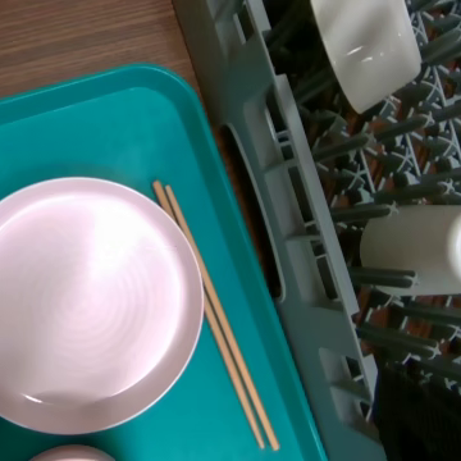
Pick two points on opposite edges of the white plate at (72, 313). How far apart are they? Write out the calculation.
True size ≈ 18.6 cm
Opposite edges: (2, 200), (145, 409)
Size in the image = √((145 - 2)² + (409 - 200)²) = 253 px
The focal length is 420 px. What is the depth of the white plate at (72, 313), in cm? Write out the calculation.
Distance = focal length × true size / size in the image = 420 × 18.6 / 253 = 30.9 cm
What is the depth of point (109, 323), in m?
0.324
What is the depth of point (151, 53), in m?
0.349
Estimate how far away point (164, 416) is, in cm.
33.5
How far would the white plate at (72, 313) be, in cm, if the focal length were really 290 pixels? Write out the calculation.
Distance = focal length × true size / size in the image = 290 × 18.6 / 253 = 21.3 cm
